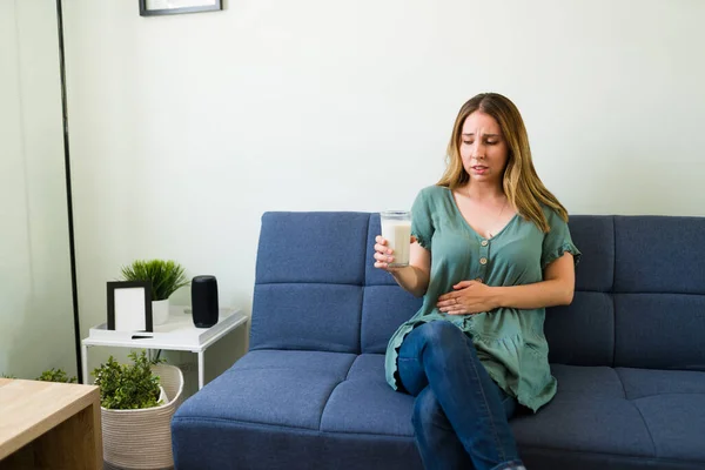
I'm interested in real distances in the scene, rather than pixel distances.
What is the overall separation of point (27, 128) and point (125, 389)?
3.57 feet

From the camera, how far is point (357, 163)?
2.35 metres

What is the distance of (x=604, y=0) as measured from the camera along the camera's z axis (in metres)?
2.12

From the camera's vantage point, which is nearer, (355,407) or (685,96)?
(355,407)

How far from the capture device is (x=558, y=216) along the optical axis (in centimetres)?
186

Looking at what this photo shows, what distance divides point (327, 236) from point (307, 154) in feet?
1.37

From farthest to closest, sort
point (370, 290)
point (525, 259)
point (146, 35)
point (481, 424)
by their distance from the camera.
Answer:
point (146, 35), point (370, 290), point (525, 259), point (481, 424)

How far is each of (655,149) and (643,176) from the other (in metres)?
0.10

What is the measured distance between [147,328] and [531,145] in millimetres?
1513

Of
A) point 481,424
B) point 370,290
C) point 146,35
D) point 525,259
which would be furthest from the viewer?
point 146,35

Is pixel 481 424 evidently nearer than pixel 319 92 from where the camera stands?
Yes

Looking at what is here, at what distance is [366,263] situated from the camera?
211cm

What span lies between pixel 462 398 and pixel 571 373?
0.62 meters

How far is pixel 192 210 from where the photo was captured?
2.52 m

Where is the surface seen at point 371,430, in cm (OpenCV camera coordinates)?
(5, 48, 152)

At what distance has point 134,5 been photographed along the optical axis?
8.09ft

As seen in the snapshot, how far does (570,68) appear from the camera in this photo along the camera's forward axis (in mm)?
2162

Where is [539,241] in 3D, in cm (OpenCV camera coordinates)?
(54, 2, 179)

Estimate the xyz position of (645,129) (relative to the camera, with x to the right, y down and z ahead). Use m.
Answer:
(1.02, -0.37, 2.15)

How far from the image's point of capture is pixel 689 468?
4.52 feet

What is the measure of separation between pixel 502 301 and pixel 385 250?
0.41 metres

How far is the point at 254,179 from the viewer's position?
96.2 inches

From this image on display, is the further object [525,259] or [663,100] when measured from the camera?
[663,100]
